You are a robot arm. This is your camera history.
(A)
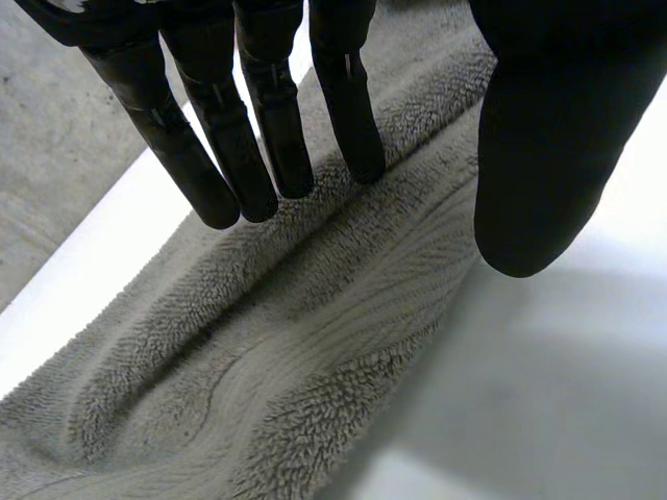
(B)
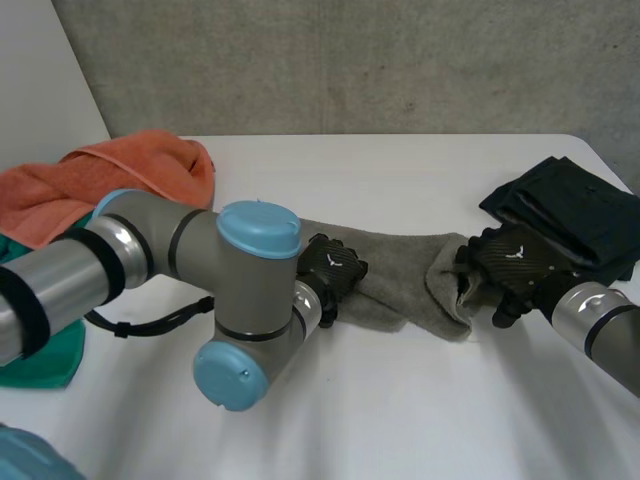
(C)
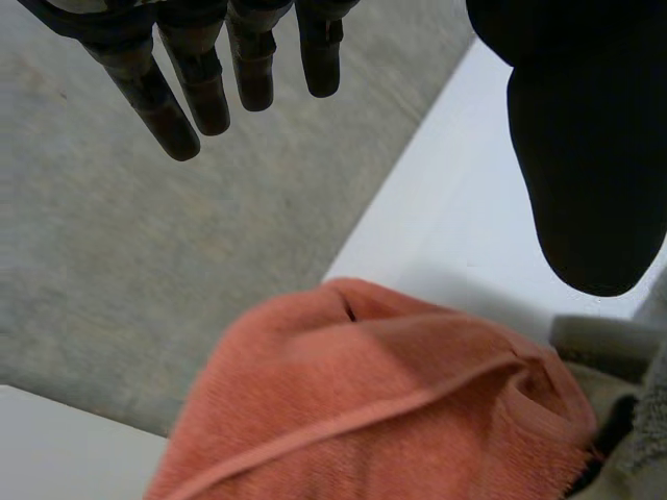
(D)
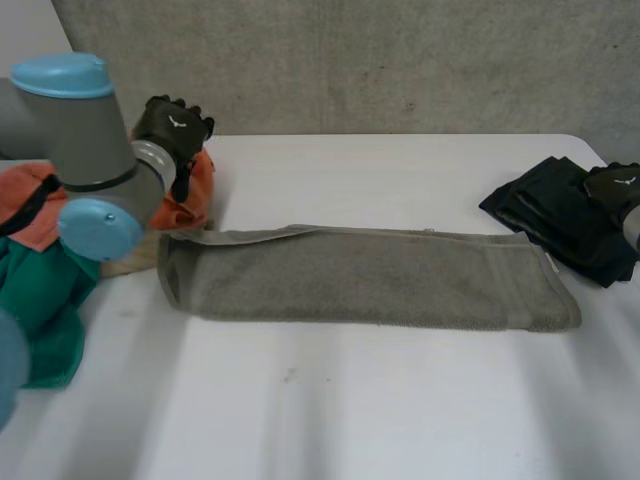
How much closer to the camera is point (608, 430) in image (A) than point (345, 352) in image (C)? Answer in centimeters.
7.1 centimeters
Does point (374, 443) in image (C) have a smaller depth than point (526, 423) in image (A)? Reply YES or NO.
NO
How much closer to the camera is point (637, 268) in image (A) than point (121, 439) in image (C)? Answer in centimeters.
34.0 centimeters
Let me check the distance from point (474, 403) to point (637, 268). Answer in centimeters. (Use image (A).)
9.1 centimeters
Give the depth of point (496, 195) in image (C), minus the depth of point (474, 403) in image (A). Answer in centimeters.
23.9 centimeters
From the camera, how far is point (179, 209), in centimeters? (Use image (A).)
43.1 centimeters
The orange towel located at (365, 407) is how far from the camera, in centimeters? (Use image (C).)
19.0 centimeters
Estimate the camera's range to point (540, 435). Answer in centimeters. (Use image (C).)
16.2 centimeters
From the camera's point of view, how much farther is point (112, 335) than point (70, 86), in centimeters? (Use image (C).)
7.4 centimeters
